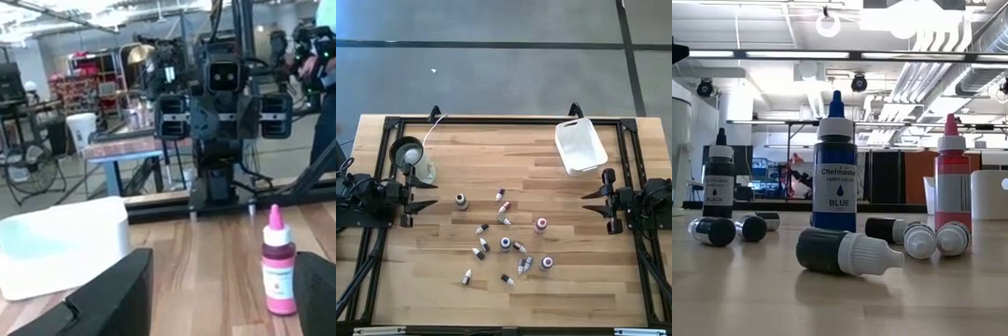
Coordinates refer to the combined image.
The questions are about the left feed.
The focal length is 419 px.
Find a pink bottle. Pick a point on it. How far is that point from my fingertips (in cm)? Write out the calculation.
Where the fingertips would meet: at (232, 272), depth ≈ 11.0 cm
Pink bottle: at (277, 267), depth ≈ 43.5 cm
Forward = object depth - fingertip depth = 43.5 - 11.0 = 32.5 cm
Right of the fingertips ≈ 7.8 cm
Down from the fingertips ≈ 5.1 cm
Straight-line distance = √(forward² + right² + down²) = √(32.5² + 7.8² + 5.1²) = 33.8 cm
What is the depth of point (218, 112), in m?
0.58
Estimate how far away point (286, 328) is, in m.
0.43
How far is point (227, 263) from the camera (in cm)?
59.1
